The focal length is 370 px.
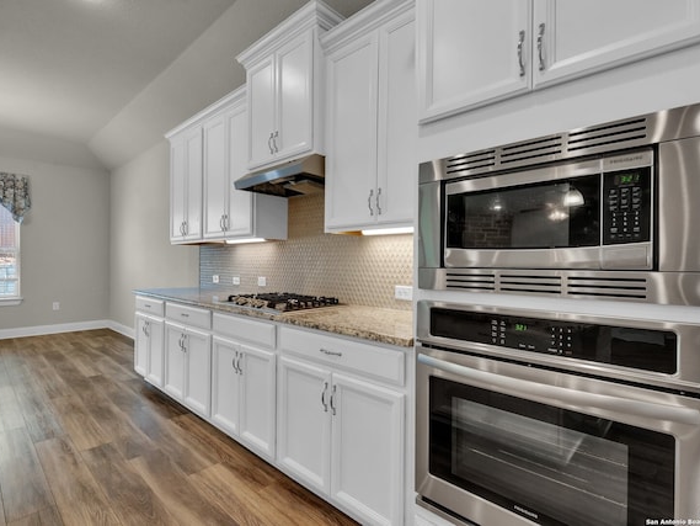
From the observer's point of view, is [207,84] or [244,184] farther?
[207,84]

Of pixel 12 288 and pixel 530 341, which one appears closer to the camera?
pixel 530 341

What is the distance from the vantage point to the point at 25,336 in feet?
19.3

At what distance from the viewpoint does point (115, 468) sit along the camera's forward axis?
2.28 meters

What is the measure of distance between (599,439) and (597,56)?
1091 millimetres

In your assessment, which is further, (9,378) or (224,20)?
(9,378)

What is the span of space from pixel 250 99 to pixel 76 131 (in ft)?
14.1

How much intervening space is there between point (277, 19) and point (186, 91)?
65.5 inches

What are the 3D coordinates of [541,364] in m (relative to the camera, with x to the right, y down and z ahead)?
(0.60, 0.31, 1.15)

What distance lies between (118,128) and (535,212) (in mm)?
5749

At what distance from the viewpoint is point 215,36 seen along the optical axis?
3.05 m

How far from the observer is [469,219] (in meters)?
1.34

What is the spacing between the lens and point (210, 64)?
336 centimetres

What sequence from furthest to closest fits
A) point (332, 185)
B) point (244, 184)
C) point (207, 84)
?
1. point (207, 84)
2. point (244, 184)
3. point (332, 185)

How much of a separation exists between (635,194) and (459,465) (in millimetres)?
1061

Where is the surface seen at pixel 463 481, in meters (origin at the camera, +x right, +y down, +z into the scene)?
(0.41, 0.79, 1.34)

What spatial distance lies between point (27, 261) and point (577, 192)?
7.49 meters

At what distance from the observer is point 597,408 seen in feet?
3.40

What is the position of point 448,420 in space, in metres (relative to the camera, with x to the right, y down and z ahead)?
(0.37, 0.59, 1.38)

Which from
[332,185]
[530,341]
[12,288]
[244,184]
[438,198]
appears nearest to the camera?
[530,341]

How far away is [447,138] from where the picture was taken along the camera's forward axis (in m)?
1.41

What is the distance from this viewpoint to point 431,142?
4.79 ft

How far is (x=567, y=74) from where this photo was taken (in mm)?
1101
